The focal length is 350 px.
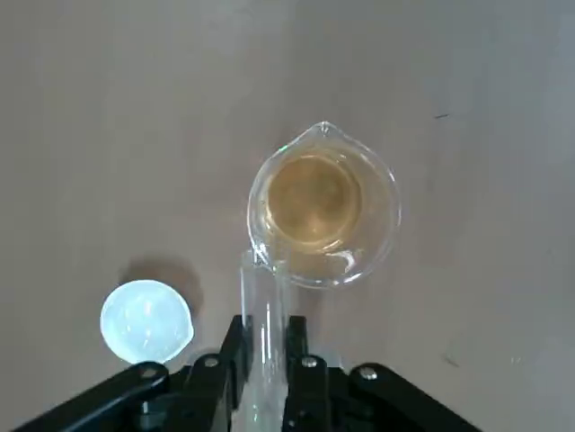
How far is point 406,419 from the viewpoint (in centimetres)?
8.4

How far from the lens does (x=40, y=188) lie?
262mm

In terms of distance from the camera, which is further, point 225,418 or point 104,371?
point 104,371

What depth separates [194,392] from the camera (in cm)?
8.9

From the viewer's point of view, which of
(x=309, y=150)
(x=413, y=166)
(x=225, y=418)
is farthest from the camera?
(x=413, y=166)

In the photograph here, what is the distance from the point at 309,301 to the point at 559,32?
279 mm

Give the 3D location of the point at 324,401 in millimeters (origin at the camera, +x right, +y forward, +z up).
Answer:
(9, 83, -43)

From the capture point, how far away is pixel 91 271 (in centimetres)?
27.3

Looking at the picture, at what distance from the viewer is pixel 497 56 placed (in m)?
0.261

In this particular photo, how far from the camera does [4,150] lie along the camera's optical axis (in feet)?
0.843

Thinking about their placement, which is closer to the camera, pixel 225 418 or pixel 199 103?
pixel 225 418

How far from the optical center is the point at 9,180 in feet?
0.854

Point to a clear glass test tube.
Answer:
(264, 298)

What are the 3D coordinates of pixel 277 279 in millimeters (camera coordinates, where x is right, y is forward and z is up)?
(-6, 179, -30)

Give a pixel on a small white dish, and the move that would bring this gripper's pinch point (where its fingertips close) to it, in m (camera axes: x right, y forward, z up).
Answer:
(146, 321), offset (-0.099, 0.105, -0.025)

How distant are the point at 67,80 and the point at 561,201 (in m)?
0.393

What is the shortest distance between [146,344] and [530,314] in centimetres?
31.6

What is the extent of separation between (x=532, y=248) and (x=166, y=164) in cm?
30.3

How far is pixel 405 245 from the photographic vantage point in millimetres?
281
